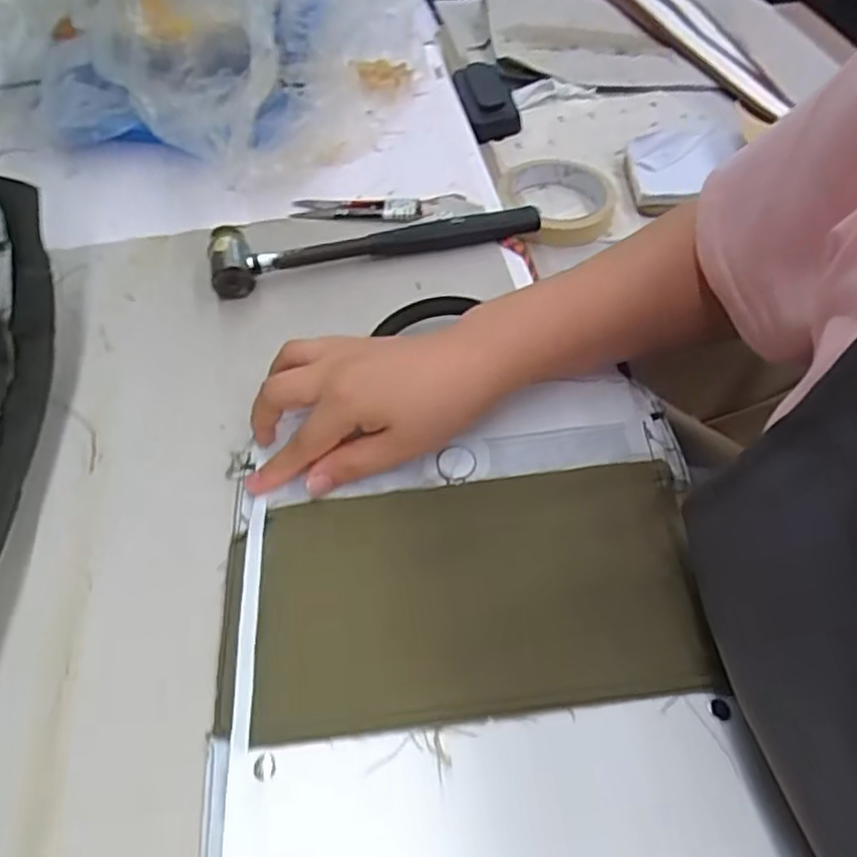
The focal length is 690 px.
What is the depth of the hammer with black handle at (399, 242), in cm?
50.9
